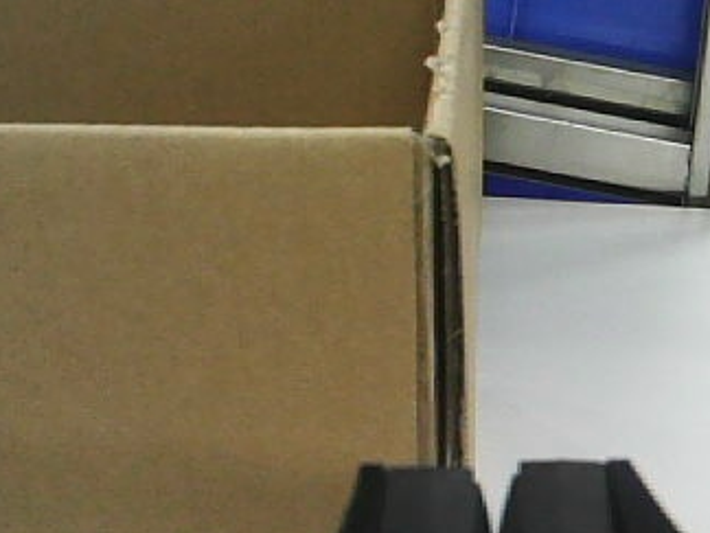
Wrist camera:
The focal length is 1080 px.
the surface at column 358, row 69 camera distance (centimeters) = 49.0
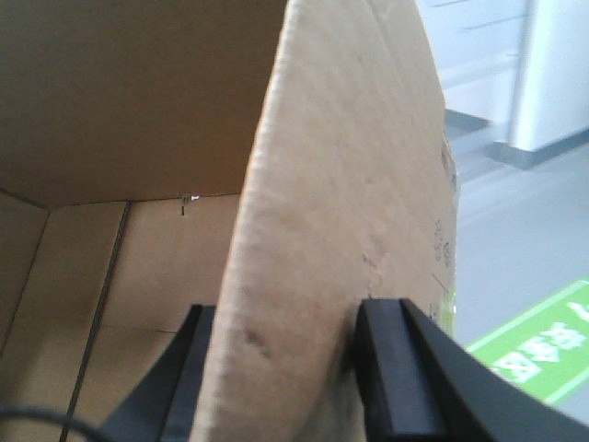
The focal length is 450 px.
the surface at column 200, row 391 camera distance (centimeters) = 7.5
